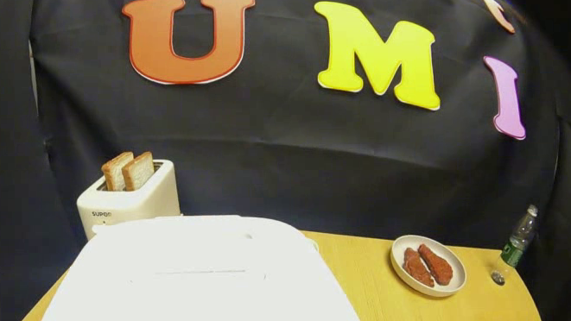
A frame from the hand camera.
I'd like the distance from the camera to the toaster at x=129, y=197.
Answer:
13.7 inches
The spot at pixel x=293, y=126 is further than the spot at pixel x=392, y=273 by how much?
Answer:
6.0 inches
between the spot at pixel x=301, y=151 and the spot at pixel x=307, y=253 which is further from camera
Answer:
the spot at pixel x=301, y=151
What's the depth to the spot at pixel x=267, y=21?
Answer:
22.9 inches
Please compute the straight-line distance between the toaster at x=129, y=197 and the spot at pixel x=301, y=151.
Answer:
16.9 inches
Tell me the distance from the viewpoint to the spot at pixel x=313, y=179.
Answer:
27.4 inches
